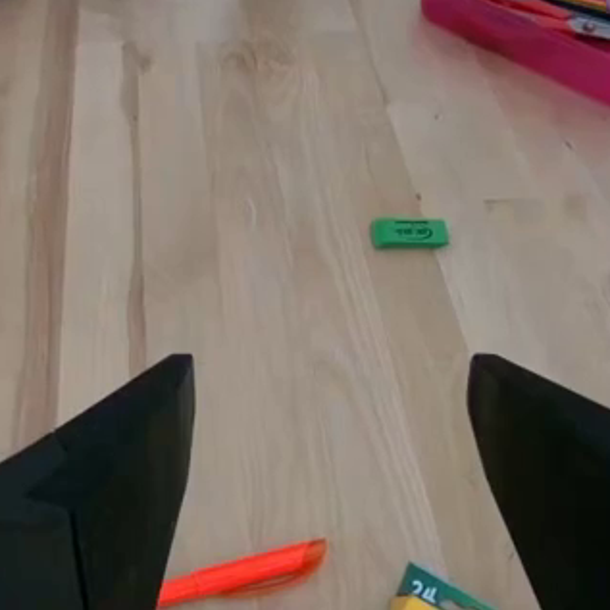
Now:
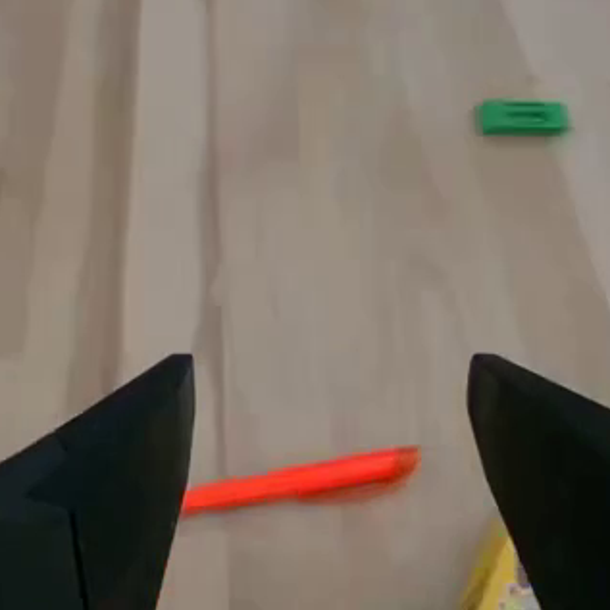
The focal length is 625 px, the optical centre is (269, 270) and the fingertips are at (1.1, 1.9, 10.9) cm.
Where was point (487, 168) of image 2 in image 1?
[381, 280]
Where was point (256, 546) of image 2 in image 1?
out of view
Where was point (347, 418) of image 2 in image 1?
[263, 517]
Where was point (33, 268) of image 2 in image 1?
out of view
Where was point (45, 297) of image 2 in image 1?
out of view
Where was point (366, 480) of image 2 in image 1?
[281, 572]
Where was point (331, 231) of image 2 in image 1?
[247, 341]
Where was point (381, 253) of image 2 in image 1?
[291, 359]
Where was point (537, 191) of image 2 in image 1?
[424, 300]
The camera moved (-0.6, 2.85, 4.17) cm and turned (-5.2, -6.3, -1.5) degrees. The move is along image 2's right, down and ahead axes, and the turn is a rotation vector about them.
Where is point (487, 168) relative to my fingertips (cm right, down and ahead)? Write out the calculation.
Same point in image 1: (381, 280)
Lens distortion: small
Corrected for the turn = (381, 280) rotated by (5.2, 6.3, 1.5) degrees = (455, 227)
Shift in y = 227 − 168 = 59 px
Pixels from centre = 227 − 270 = -43 px
Depth = (focal length × move down − pixels from centre × move ahead) ÷ shift = (625 × 2.85 − (-43) × 4.17) ÷ 59 = (1781.25 − (-179.31)) ÷ 59 = 1960.56 ÷ 59 = 33.2 cm
Right of the camera = (x − centre x) × depth ÷ focal length = (487 − 269) × 33.2 ÷ 625 = 11.6 cm
Down from the camera = (y − centre y) × depth ÷ focal length = (168 − 270) × 33.2 ÷ 625 = -5.4 cm
Offset = (right, down, depth) − fingertips = (11.6, -5.4, 33.2) − (1.1, 1.9, 10.9) = (10.5, -7.3, 22.3) cm
Between the fingers? no
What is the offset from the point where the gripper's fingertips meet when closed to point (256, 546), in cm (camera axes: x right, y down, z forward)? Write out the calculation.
Same point in image 1: out of view, so can't triangulate
Estimated depth ≈ 25.0 cm
Right of the camera = (x − centre x) × depth ÷ focal length = (256 − 269) × 25.0 ÷ 625 = -0.5 cm
Down from the camera = (y − centre y) × depth ÷ focal length = (546 − 270) × 25.0 ÷ 625 = 11.0 cm
Offset = (right, down, depth) − fingertips = (-0.5, 11.0, 25.0) − (1.1, 1.9, 10.9) = (-1.6, 9.1, 14.1) cm
Between the fingers? no
